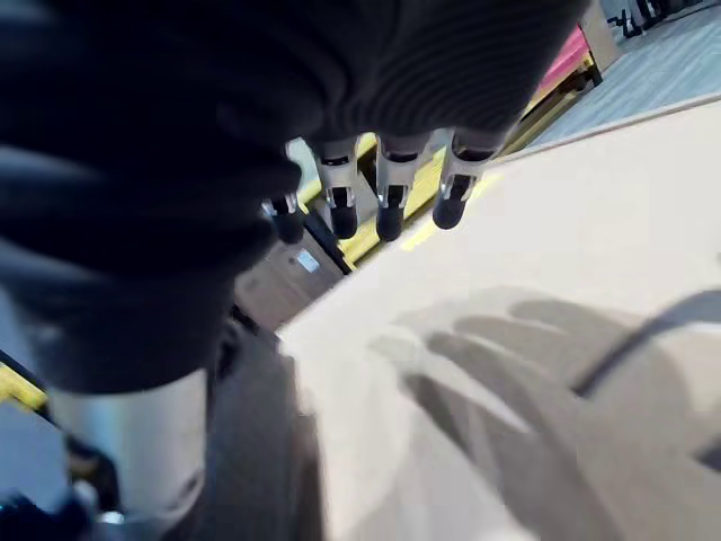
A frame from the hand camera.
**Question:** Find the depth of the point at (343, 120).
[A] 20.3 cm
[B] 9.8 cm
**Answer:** [B]

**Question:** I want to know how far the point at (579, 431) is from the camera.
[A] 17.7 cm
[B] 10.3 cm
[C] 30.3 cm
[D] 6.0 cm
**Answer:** [B]

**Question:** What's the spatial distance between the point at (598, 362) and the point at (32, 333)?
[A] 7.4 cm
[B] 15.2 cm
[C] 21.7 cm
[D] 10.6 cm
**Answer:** [B]

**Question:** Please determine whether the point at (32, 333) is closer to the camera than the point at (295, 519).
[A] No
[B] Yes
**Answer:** [B]

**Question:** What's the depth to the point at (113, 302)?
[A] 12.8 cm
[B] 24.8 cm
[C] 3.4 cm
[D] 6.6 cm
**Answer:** [D]

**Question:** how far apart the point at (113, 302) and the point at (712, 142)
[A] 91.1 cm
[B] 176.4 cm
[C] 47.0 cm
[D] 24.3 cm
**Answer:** [D]

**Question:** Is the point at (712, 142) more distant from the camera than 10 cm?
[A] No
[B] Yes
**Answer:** [B]

